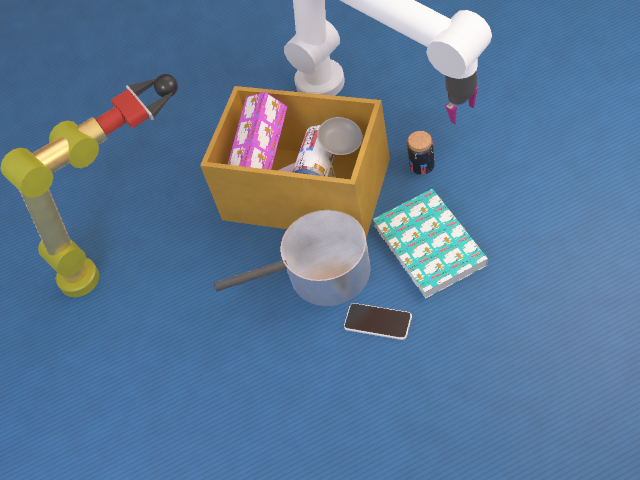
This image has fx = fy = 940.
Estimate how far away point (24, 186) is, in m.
2.01
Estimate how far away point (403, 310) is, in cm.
216.7
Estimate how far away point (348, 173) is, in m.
2.42
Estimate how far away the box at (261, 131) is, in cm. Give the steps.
True size ≈ 10.1 cm
Edges: (238, 126), (279, 136)
Size in the image = √((279 - 238)² + (136 - 126)²) = 42 px
Depth = focal length · true size / size in the image = 940 · 10.1 / 42 = 226.0 cm
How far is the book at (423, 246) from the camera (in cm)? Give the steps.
True size ≈ 17.3 cm
Edges: (401, 263), (458, 222)
Size in the image = √((458 - 401)² + (263 - 222)²) = 70 px
Depth = focal length · true size / size in the image = 940 · 17.3 / 70 = 232.3 cm
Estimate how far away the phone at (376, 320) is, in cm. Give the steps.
True size ≈ 14.4 cm
Edges: (347, 316), (408, 326)
Size in the image = √((408 - 347)² + (326 - 316)²) = 62 px
Depth = focal length · true size / size in the image = 940 · 14.4 / 62 = 218.3 cm
